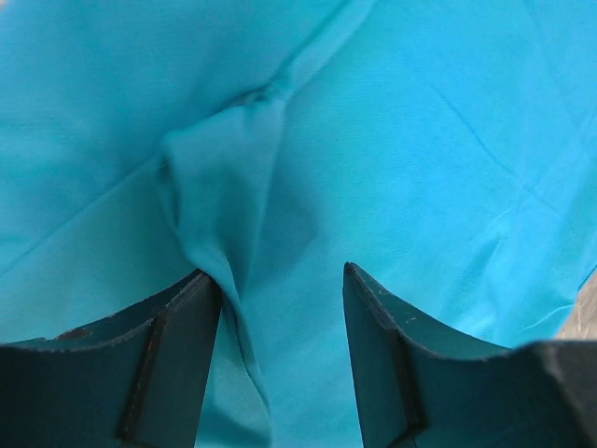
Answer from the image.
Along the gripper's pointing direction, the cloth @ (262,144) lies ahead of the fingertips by 3.2 cm.
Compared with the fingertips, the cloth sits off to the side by 0.8 cm left.
